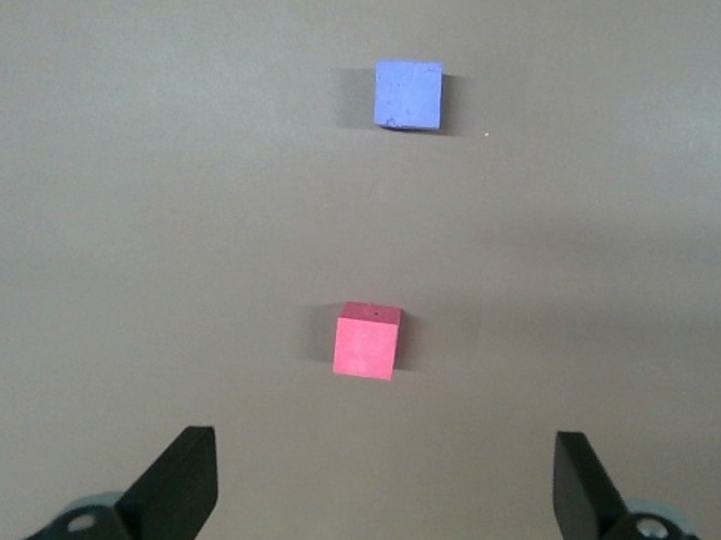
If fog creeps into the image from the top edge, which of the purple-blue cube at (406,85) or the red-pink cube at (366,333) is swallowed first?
The purple-blue cube
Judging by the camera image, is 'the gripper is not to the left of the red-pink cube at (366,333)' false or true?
True
